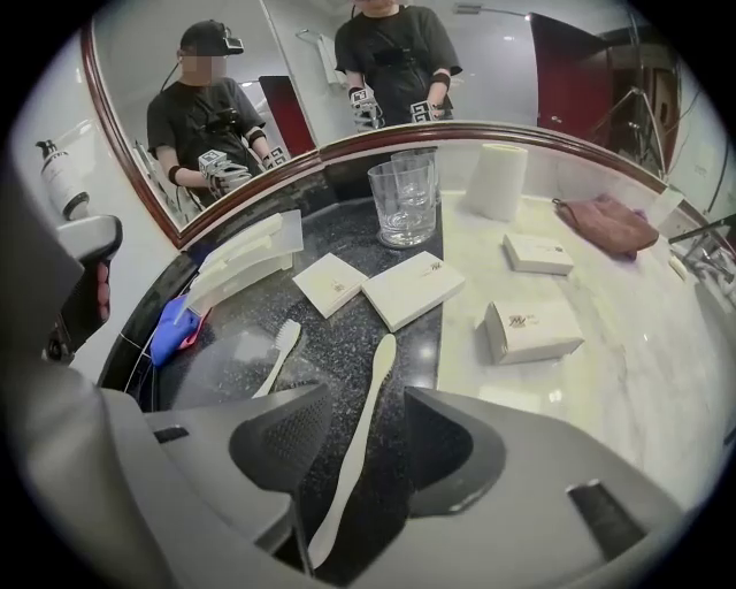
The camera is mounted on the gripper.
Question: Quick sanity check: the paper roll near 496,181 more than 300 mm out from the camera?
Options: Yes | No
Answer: No

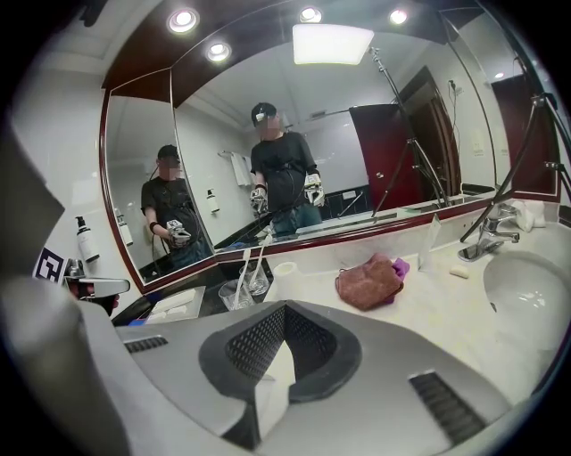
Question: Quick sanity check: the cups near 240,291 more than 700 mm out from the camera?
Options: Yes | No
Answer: No

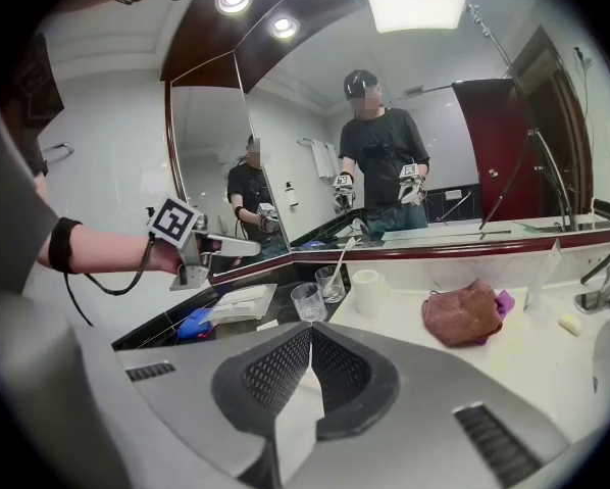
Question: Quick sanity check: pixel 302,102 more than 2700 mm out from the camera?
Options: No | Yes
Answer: No

